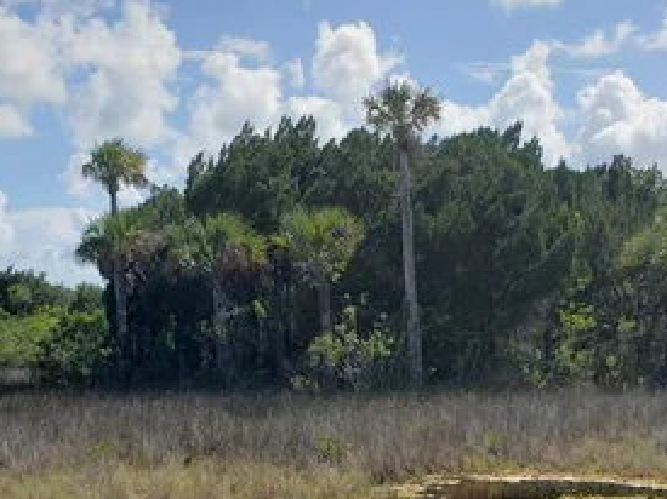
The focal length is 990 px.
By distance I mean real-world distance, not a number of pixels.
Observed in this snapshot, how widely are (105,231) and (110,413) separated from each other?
1174cm

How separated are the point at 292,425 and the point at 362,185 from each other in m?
13.9

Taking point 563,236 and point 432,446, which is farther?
point 563,236

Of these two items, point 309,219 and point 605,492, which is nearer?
point 605,492

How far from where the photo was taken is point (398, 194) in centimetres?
3032

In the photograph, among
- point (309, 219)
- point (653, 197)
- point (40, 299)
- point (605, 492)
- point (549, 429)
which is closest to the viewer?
point (605, 492)

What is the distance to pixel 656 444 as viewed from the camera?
56.6 feet

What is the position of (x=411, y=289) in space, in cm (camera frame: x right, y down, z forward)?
(216, 112, 2746)

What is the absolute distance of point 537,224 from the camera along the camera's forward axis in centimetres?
2872

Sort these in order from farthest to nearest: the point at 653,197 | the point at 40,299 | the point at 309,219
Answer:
the point at 40,299 > the point at 653,197 > the point at 309,219

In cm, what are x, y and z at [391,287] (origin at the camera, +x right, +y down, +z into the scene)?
(175, 113, 2963)

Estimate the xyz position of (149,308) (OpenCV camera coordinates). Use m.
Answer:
(-5.94, 1.96, 32.54)

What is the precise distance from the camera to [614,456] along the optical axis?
55.0 ft

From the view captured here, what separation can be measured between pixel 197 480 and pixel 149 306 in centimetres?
1875

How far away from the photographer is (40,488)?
43.1 feet

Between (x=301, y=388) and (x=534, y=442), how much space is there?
985 centimetres

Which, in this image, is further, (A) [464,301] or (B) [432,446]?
(A) [464,301]

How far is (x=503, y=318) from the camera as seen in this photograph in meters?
29.0

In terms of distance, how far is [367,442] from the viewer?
17.0 meters

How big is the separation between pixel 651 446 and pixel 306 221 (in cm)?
1279

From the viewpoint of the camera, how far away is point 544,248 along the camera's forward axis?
28744 millimetres

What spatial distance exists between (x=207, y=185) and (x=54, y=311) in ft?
51.4
